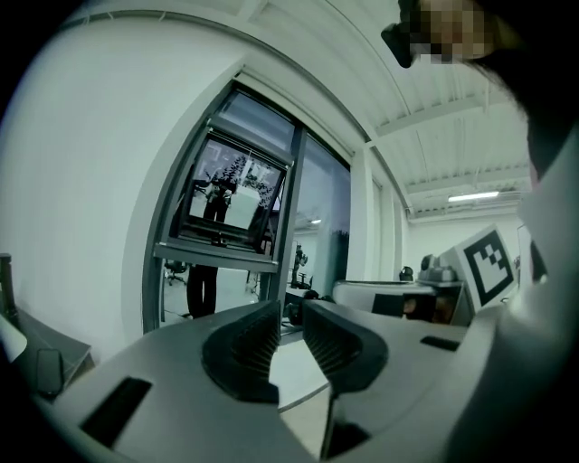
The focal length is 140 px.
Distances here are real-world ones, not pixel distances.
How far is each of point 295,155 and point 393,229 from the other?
6.552 feet

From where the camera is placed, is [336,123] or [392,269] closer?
[336,123]

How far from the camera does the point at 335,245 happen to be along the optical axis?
5.362 ft

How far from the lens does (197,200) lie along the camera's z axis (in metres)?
0.680

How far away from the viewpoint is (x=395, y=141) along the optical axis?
4.580 ft

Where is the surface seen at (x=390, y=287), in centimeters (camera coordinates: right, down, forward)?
(9.2, 5.1, 10.6)

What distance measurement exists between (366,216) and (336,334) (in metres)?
1.528

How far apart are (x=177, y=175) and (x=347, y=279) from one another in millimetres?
1651

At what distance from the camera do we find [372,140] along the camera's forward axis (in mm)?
1411

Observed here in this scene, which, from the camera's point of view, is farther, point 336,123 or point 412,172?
point 412,172

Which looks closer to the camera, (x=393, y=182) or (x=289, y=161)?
(x=289, y=161)

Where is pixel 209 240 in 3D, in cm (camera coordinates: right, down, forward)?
(-47.5, 4.4, 71.9)

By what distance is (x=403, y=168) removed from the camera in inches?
71.51

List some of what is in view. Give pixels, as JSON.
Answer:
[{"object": "window screen", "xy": [232, 203]}]

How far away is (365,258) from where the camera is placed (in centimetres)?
127.3

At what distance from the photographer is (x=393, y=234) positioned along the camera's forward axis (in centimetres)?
196.5

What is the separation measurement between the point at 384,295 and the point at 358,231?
1440mm

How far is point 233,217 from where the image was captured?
806mm
